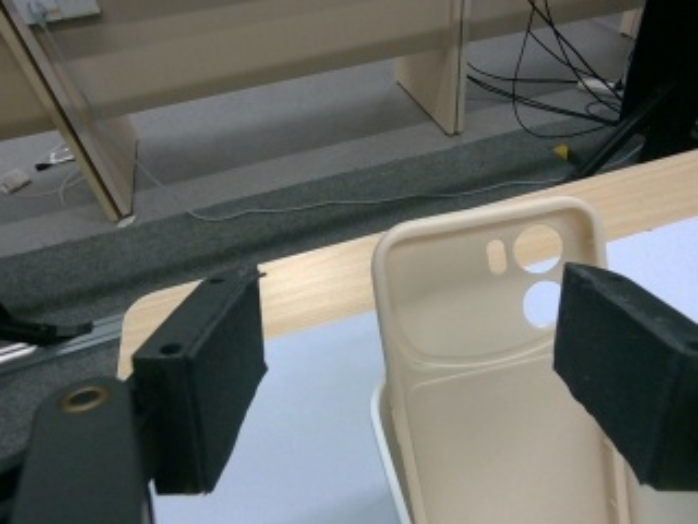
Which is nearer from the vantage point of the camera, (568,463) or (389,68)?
(568,463)

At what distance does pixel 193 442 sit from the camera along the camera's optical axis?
0.07 metres

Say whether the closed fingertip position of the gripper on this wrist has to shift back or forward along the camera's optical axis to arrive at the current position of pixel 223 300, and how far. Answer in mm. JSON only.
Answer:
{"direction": "back", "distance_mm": 27}

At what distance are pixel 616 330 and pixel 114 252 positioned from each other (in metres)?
1.56

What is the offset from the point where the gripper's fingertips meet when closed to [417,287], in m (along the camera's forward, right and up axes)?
(0.051, 0.009, -0.001)

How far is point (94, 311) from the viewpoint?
1286 millimetres

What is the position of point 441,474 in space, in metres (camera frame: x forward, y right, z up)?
(0.171, 0.034, -0.078)

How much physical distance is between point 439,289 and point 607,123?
1754 mm

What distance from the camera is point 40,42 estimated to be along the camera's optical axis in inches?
46.67

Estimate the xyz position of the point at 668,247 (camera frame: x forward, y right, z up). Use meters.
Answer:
(0.332, 0.234, 0.010)

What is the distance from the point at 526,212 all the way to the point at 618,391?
0.09 meters

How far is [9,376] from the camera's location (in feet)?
3.83

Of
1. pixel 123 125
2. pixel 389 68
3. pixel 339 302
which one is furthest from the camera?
pixel 389 68

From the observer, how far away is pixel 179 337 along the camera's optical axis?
0.242 feet

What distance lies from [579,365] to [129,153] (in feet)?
6.25

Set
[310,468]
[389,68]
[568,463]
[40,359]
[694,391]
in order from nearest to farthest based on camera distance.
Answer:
1. [694,391]
2. [568,463]
3. [310,468]
4. [40,359]
5. [389,68]

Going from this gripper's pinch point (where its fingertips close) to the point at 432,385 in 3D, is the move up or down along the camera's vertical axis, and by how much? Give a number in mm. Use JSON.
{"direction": "down", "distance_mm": 37}

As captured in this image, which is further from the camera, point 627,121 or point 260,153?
point 260,153

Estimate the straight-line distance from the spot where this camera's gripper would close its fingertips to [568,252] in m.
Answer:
0.08

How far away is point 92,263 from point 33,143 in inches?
36.39

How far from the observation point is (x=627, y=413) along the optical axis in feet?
0.25

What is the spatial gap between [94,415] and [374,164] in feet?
5.29

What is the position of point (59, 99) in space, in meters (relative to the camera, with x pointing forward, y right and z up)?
(1.265, -0.753, 0.425)

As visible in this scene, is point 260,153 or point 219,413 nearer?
point 219,413

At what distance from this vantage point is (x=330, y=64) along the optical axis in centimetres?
143.5

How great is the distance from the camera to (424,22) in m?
1.41

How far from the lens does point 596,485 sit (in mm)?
177
